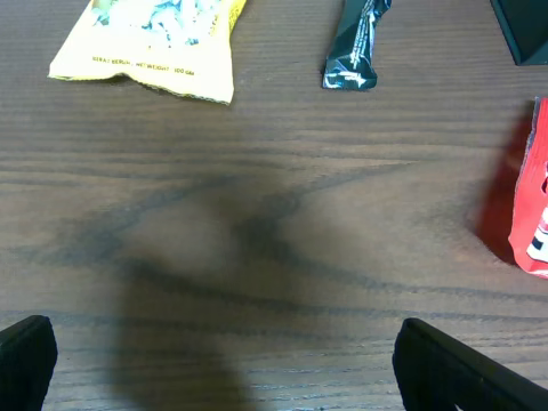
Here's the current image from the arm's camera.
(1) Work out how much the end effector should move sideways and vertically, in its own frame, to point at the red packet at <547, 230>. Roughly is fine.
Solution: Move 16 cm to the right and 2 cm down.
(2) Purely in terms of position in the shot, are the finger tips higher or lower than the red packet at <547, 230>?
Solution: The finger tips are lower in the shot.
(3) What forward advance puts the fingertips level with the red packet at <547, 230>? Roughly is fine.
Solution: The red packet at <547, 230> is 9 cm ahead.
